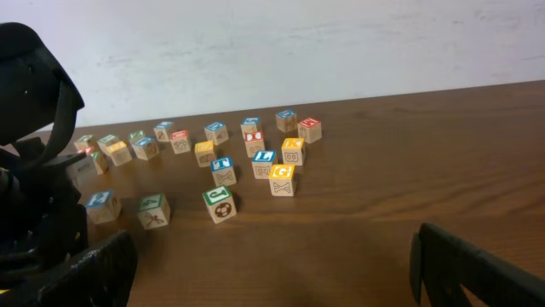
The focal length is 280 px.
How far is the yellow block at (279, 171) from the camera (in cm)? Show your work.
Physical size ≈ 3.1 cm
Opposite edges: (270, 171), (294, 171)
Size in the image = 294 - 270 = 24 px
Distance = focal length · physical size / size in the image = 280 · 3.1 / 24 = 36.2 cm
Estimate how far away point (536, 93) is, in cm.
50.1
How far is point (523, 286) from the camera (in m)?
0.06
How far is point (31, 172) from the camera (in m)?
0.23
